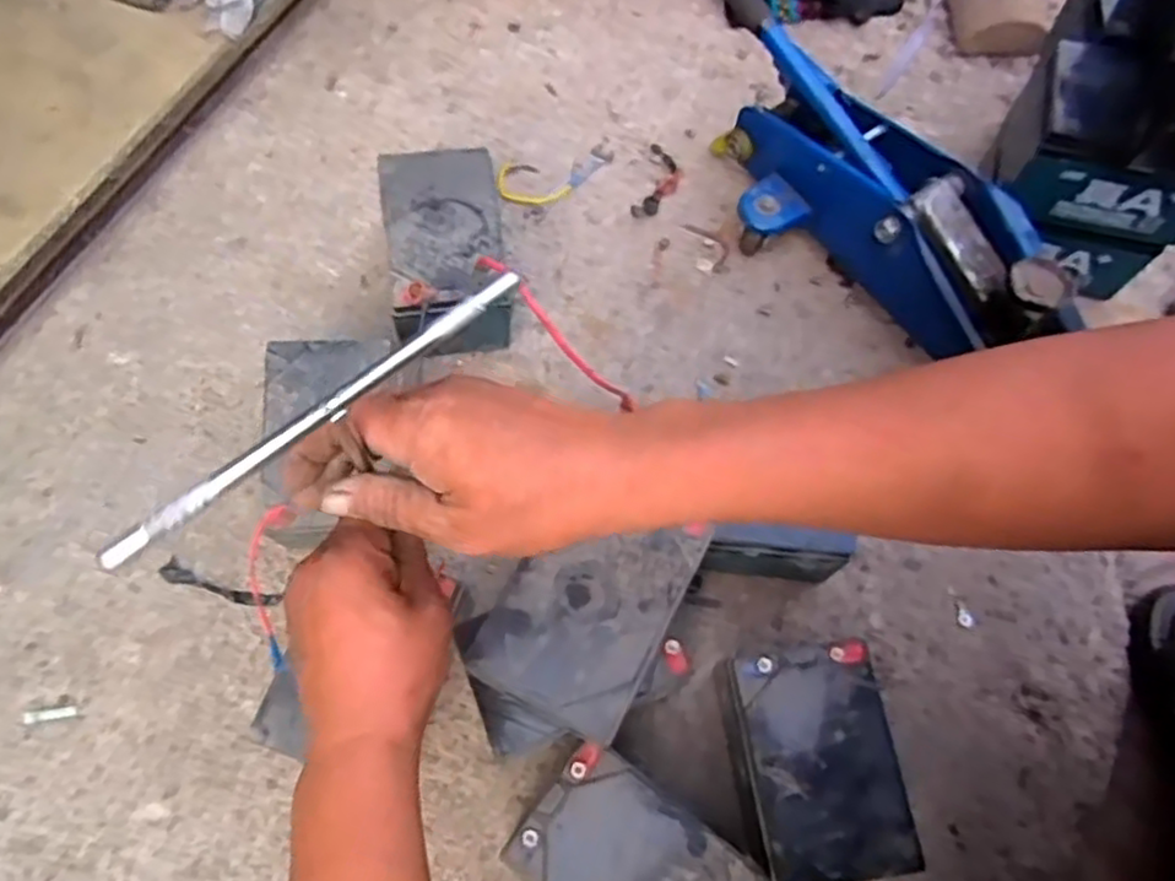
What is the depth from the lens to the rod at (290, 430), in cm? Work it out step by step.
Opposite edges: (100, 566), (520, 276)
Real size across the line of sight ~ 19.1 cm
Size in pixels = sqrt((520 - 100)**2 + (566 - 276)**2) = 510 px
Focal length ~ 800 px
Depth = focal length * real size / size in pixels = 800 * 19.1 / 510 = 30.0 cm
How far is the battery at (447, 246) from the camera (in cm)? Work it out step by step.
Opposite edges: (436, 150), (458, 353)
Real size across the line of sight ~ 17.9 cm
Size in pixels = sqrt((458 - 436)**2 + (353 - 150)**2) = 204 px
Depth = focal length * real size / size in pixels = 800 * 17.9 / 204 = 70.2 cm
